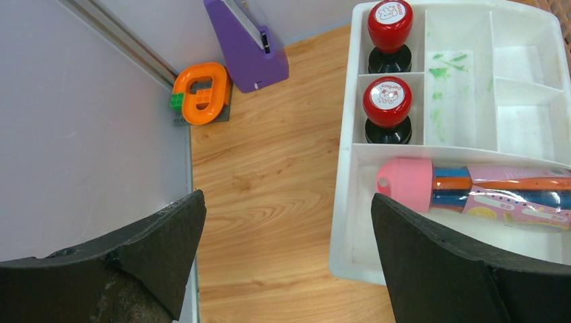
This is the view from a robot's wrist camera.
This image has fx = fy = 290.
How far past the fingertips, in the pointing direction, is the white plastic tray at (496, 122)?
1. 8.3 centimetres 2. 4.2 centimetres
1

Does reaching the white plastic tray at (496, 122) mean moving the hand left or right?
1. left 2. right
2

